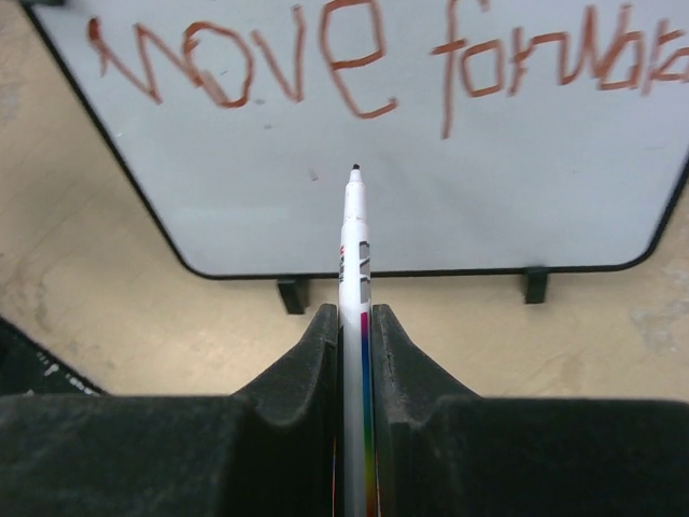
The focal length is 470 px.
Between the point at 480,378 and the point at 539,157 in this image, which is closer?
the point at 539,157

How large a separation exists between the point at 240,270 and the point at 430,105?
6.83 inches

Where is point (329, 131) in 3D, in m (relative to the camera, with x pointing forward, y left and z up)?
(0.233, 0.007, 0.063)

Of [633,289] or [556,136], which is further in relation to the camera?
[633,289]

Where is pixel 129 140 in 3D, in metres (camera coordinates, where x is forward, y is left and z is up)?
(0.254, 0.115, 0.063)

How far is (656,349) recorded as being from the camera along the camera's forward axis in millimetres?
298

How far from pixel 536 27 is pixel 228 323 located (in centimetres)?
27.0

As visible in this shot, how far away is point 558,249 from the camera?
27.1 centimetres

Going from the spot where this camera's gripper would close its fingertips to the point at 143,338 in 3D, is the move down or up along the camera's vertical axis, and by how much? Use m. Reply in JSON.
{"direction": "down", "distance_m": 0.043}

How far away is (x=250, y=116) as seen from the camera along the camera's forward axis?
9.17 inches

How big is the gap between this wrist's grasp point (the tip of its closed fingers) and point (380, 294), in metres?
0.185

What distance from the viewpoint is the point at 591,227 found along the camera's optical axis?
0.256 metres

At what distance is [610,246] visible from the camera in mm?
263

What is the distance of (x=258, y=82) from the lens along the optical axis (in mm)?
218

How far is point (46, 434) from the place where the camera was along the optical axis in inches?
1.29

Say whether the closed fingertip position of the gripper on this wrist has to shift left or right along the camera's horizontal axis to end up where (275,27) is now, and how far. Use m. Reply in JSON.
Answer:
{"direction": "left", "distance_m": 0.033}

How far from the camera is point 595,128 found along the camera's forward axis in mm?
213

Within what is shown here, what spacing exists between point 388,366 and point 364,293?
0.166ft

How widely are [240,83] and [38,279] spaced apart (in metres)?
0.270

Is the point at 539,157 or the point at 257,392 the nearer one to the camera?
the point at 257,392

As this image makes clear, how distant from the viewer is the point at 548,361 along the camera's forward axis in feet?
1.011

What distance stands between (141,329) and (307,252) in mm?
155

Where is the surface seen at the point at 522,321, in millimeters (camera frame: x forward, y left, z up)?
(314, -122, -43)

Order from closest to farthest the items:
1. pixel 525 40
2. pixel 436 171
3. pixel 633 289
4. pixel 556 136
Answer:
1. pixel 525 40
2. pixel 556 136
3. pixel 436 171
4. pixel 633 289

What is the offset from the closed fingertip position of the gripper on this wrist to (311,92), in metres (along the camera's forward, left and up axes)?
(0.069, 0.019, 0.095)

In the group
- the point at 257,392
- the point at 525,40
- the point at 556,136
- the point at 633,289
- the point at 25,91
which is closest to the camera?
the point at 257,392
